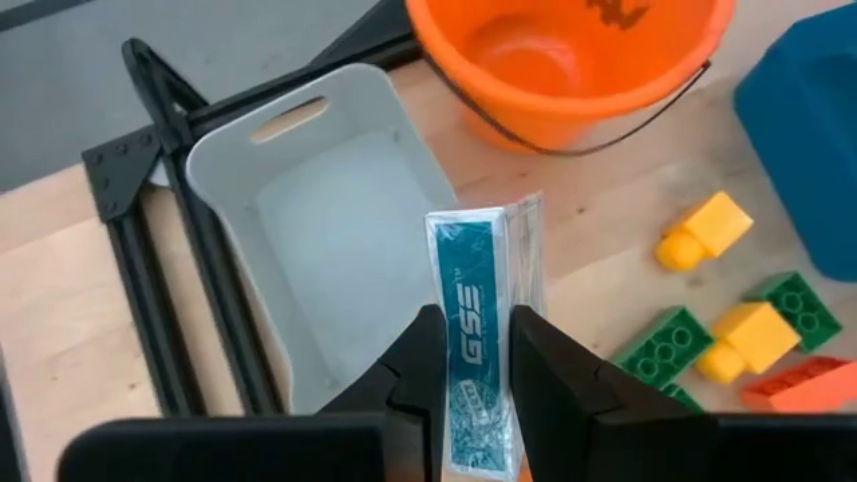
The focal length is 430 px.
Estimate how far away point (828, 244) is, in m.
0.30
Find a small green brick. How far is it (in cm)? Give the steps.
Position in the image: (674, 342)
Edge pixels: (646, 331), (682, 369)
Size in the image = √((682 - 646)² + (369 - 331)²) = 52 px
Real size ≈ 3.4 cm
Depth = focal length · real size / size in the image = 430 · 3.4 / 52 = 28.1 cm
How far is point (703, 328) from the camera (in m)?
0.29
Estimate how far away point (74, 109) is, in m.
1.27
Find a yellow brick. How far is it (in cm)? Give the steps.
Position in the image: (751, 327)
Edge pixels: (736, 351), (777, 314)
Size in the image = √((777 - 736)² + (351 - 314)²) = 55 px
Real size ≈ 3.8 cm
Depth = focal length · real size / size in the image = 430 · 3.8 / 55 = 29.7 cm
